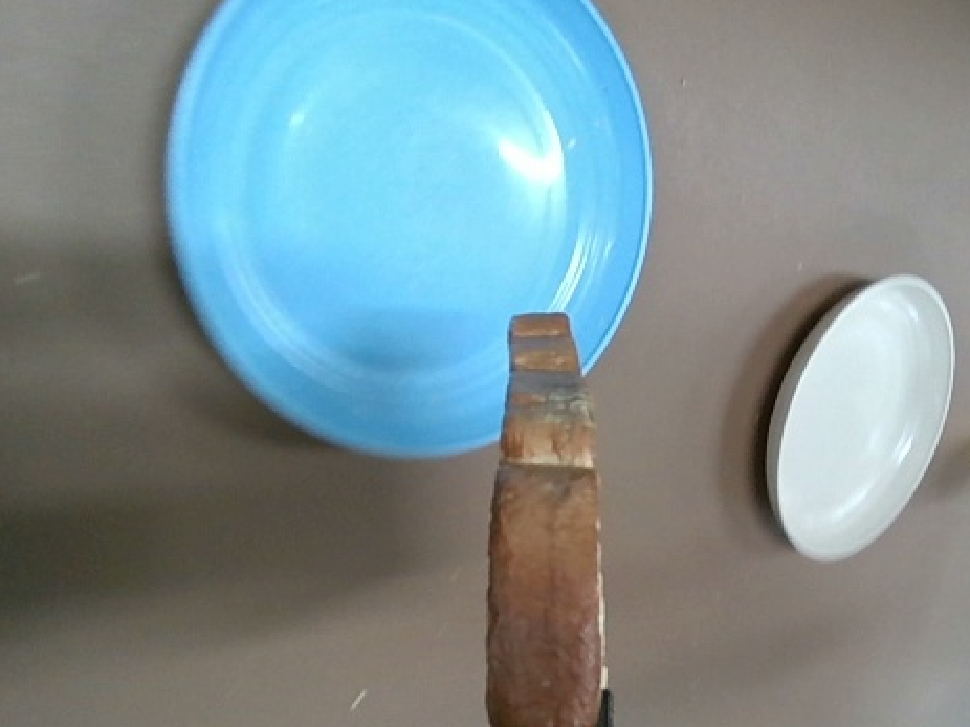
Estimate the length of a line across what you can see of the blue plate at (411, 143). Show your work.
Physical size ~ 19.9 cm
Opposite edges: (168, 187), (650, 187)
Apparent size = 650 - 168 = 482 px
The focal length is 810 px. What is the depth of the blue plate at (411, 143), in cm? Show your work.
Depth = focal length * physical size / apparent size = 810 * 19.9 / 482 = 33.4 cm
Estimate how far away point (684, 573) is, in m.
0.517
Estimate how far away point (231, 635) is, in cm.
33.3
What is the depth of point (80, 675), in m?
0.300
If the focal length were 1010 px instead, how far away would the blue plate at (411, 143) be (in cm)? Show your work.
Depth = focal length * physical size / apparent size = 1010 * 19.9 / 482 = 41.7 cm
